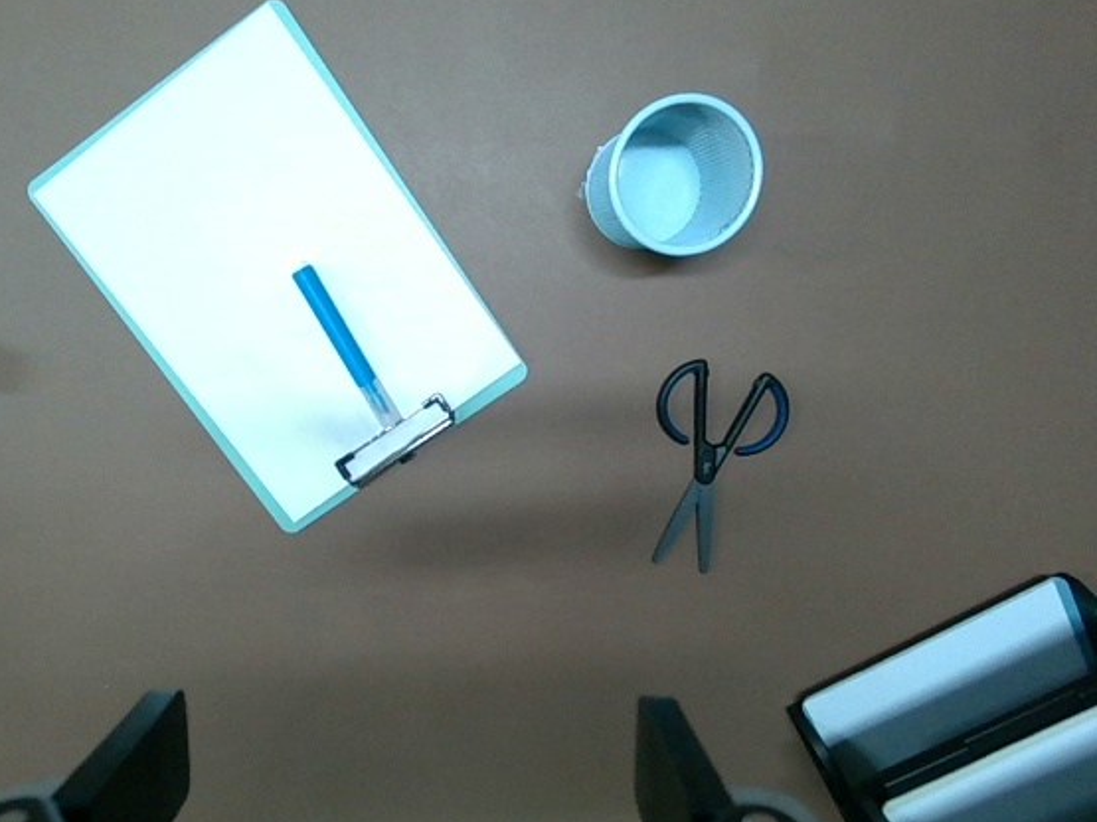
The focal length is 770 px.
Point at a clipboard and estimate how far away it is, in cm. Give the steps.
Pixel: (242, 176)
Opposite edges: (159, 367), (403, 184)
Size in pixels = √((403 - 159)² + (367 - 184)²) = 305 px
Actual size ≈ 22.1 cm
Depth = focal length × actual size / size in pixels = 770 × 22.1 / 305 = 55.8 cm
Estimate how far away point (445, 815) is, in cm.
63.7
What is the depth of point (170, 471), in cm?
57.6
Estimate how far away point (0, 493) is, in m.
0.579
